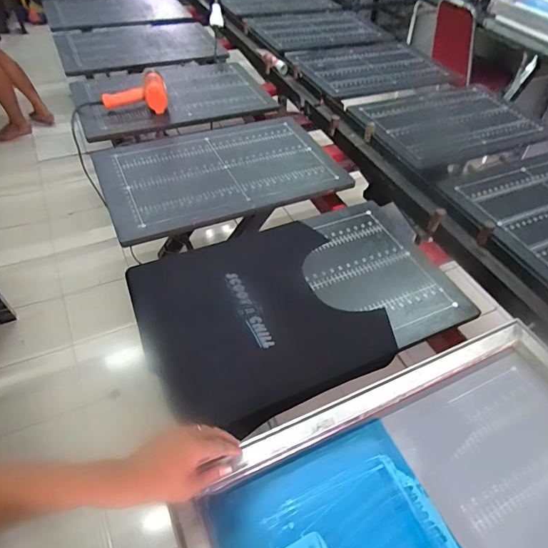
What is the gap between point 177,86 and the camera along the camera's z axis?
4.400 feet

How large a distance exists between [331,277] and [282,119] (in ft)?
2.12

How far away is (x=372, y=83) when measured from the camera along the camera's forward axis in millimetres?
1458

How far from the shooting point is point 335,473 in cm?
54.4

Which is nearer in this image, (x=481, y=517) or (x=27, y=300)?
(x=481, y=517)

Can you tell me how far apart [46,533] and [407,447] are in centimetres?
103.1

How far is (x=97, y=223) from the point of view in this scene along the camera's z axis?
6.717 feet

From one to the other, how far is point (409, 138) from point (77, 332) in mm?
1428

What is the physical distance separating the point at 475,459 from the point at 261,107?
1.16 metres

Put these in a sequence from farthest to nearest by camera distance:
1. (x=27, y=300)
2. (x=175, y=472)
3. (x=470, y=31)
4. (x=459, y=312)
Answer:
(x=470, y=31), (x=27, y=300), (x=459, y=312), (x=175, y=472)

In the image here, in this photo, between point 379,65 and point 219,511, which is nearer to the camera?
point 219,511

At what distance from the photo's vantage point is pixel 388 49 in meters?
1.67

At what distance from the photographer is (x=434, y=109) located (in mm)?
1362

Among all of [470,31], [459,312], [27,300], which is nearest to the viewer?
[459,312]

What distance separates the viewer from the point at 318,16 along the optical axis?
6.228ft

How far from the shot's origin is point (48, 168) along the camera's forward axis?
2.31 meters

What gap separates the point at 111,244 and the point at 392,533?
1.79m

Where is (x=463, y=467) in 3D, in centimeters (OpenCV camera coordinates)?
(28.1, 28.7, 54.7)

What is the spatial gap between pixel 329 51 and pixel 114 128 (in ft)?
2.98

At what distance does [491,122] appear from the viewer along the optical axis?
4.140 feet

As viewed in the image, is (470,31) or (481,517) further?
(470,31)

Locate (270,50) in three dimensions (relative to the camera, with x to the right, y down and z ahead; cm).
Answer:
(-0.6, -78.5, 149.7)

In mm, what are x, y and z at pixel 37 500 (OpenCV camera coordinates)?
(-243, 235, 411)
